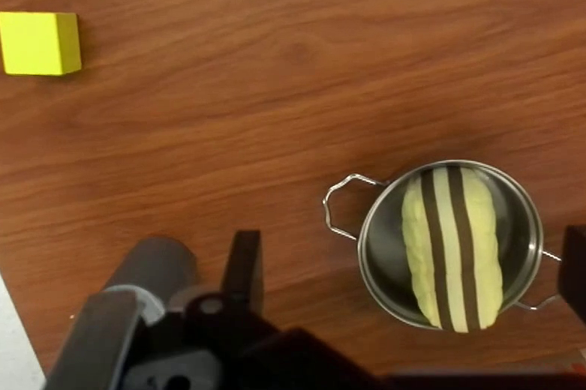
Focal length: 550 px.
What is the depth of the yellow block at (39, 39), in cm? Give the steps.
Physical size ≈ 3.0 cm
Endpoints: (39, 13), (39, 74)
Size in pixels = 74 - 13 = 61 px
Distance = focal length * physical size / size in pixels = 550 * 3.0 / 61 = 27.0 cm
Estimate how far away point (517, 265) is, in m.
0.322
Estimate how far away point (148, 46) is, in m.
0.306
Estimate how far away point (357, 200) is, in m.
0.331
